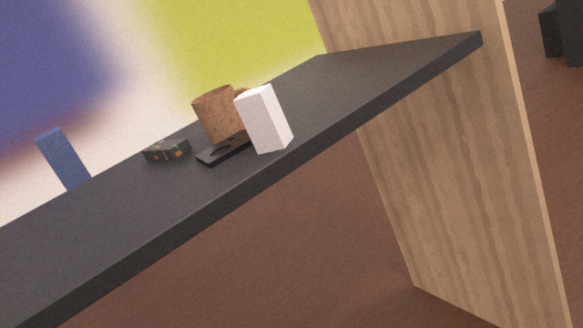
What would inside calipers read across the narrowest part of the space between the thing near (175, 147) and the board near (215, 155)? Roughly 8 centimeters
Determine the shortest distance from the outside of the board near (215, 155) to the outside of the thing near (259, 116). Roughly 4 centimeters
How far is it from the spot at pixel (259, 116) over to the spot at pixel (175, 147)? Roughly 27 centimeters
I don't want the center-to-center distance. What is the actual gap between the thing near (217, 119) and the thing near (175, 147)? Roughly 4 centimeters
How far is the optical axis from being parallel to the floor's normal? Roughly 69°
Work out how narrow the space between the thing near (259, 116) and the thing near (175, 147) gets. Roughly 22 centimeters
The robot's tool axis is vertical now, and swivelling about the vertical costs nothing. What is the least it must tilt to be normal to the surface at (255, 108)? Roughly 90°
